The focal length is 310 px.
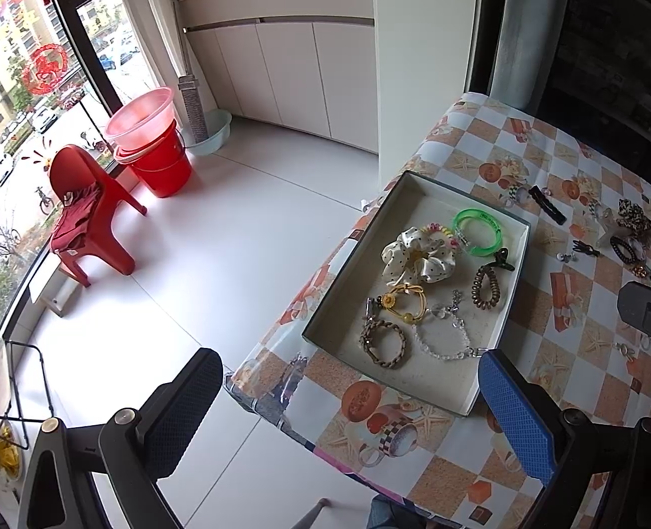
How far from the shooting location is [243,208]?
4.175 feet

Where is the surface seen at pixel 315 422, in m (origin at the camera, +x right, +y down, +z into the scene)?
(-0.015, 0.185, 0.329)

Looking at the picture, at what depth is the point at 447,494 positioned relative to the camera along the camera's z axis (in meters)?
0.261

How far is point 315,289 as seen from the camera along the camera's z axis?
0.417 metres

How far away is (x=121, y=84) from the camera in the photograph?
3.878 ft

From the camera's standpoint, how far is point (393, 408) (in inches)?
12.78

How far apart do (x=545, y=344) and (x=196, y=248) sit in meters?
1.224

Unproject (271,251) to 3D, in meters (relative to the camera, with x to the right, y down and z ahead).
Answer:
(-0.205, -0.048, 1.151)

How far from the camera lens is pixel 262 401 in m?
0.352

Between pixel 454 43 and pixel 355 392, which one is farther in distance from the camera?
pixel 454 43

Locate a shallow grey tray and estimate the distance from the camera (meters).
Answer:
(462, 408), 0.305 meters

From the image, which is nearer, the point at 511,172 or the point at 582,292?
the point at 582,292

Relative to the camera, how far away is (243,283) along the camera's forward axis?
1.103 m

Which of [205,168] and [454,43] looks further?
[205,168]

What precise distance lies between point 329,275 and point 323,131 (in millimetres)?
1048

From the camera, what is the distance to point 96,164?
3.349ft

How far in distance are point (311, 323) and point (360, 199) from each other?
91.6 centimetres

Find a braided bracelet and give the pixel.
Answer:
(383, 343)

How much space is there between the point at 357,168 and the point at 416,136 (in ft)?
1.436

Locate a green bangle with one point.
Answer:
(478,231)

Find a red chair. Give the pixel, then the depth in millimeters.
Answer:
(91, 215), 989 millimeters

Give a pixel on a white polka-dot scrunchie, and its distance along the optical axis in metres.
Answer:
(417, 256), 0.384 metres
